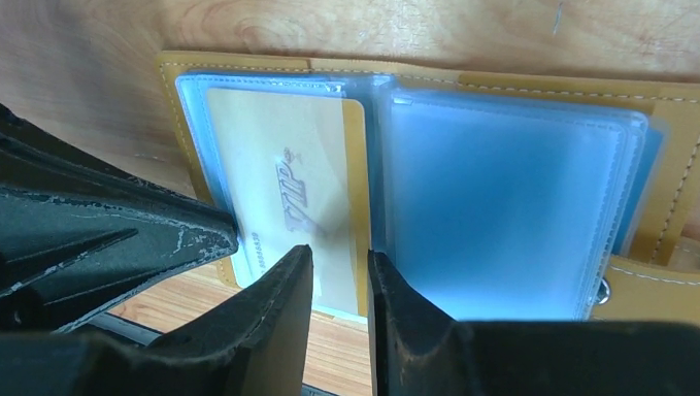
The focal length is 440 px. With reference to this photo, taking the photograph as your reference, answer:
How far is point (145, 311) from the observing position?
25.0cm

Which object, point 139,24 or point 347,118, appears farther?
point 139,24

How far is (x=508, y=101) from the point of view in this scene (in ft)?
0.34

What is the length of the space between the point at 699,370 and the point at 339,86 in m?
0.10

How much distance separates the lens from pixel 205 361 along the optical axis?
0.05 metres

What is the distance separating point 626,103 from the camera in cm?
10.3

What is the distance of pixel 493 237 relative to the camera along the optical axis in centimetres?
11.5

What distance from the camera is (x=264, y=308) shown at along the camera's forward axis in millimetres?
94

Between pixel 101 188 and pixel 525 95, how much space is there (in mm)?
126

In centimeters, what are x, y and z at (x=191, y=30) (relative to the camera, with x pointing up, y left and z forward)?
(5.4, 5.1, 14.2)

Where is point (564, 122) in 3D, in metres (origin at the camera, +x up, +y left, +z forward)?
(0.016, -0.046, 0.095)

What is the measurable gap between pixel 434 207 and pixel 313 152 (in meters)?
0.04

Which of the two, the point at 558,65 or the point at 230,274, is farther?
the point at 230,274

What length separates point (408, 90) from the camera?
11.4cm

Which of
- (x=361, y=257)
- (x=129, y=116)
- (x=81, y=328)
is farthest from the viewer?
(x=81, y=328)

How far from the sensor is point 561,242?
0.351ft

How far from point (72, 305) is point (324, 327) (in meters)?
0.10

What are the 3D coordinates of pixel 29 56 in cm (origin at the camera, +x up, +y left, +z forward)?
(5.7, 13.0, 18.0)

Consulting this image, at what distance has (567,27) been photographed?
0.10m

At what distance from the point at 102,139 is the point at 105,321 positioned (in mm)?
154

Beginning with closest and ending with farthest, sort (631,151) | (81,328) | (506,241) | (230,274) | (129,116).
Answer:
1. (631,151)
2. (506,241)
3. (129,116)
4. (230,274)
5. (81,328)

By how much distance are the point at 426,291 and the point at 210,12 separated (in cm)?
10.8

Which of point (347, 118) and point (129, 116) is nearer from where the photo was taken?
point (347, 118)
